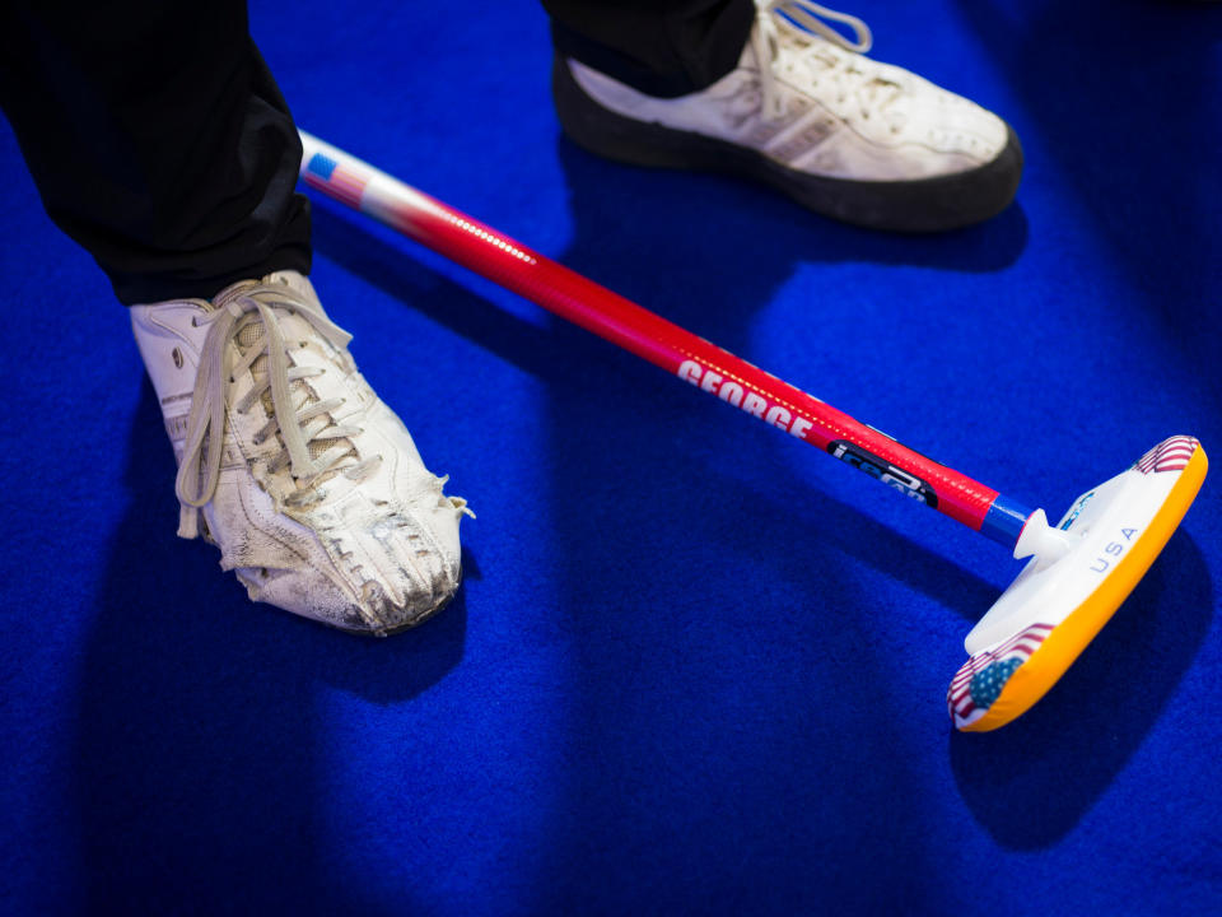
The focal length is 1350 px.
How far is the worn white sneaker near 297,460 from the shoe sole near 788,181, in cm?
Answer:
The segment joining the worn white sneaker near 297,460 and the shoe sole near 788,181 has a length of 39.2 cm.
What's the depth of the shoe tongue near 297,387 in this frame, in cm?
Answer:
The range from the camera to the shoe tongue near 297,387 is 76.8 cm.
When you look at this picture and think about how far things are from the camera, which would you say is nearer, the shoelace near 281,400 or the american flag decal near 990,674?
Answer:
Looking at the shoelace near 281,400 and the american flag decal near 990,674, what sits nearer the lens is the american flag decal.
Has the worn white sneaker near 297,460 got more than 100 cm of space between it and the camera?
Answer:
No.
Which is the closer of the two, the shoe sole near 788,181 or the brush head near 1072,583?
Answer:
Of the brush head near 1072,583 and the shoe sole near 788,181, the one nearer the lens is the brush head.
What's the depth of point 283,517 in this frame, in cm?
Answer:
From the viewpoint of this photo, point 283,517 is 73.2 cm away.
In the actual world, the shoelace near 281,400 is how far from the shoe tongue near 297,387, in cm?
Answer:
From the shoelace near 281,400 to the shoe tongue near 297,387 it is 2.1 cm.
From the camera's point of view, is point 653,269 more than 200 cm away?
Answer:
No.
